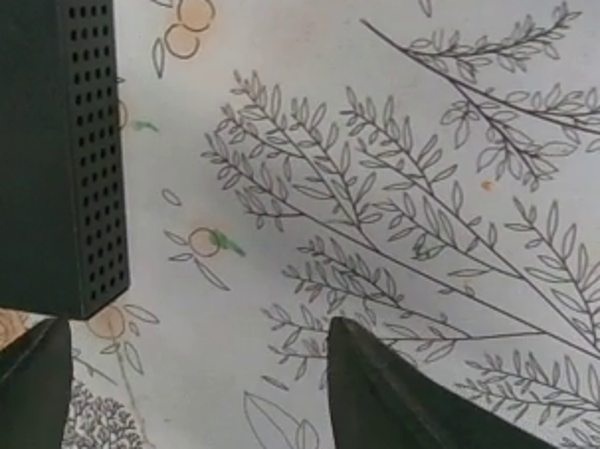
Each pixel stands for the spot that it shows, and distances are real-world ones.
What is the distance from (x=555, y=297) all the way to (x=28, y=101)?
129 mm

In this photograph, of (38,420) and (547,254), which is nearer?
(38,420)

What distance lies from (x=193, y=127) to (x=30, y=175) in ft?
0.137

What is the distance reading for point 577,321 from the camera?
0.600 ft

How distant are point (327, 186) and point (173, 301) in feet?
0.181

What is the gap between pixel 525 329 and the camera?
18.7 centimetres

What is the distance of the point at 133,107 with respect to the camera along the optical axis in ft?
0.646

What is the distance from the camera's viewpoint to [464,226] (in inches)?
7.22

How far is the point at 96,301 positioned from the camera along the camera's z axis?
0.639 feet

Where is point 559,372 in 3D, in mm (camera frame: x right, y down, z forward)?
(59, 34, 188)

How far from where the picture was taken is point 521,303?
0.608ft

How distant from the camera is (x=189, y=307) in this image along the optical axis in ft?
0.689

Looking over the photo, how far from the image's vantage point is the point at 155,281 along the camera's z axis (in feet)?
0.691

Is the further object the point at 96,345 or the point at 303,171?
the point at 96,345

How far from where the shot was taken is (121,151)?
200 mm

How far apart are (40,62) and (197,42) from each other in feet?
0.125

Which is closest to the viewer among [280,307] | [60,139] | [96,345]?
[60,139]

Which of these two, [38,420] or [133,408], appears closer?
[38,420]

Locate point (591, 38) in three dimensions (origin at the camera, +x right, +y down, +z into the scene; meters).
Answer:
(0.058, -0.038, 0.165)

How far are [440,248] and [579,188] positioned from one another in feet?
0.106

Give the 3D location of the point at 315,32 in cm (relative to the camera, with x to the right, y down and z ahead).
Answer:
(0.3, -4.4, 17.9)

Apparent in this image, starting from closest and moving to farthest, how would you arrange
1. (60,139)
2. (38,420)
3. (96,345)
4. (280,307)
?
(38,420) → (60,139) → (280,307) → (96,345)

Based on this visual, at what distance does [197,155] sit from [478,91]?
6.9 centimetres
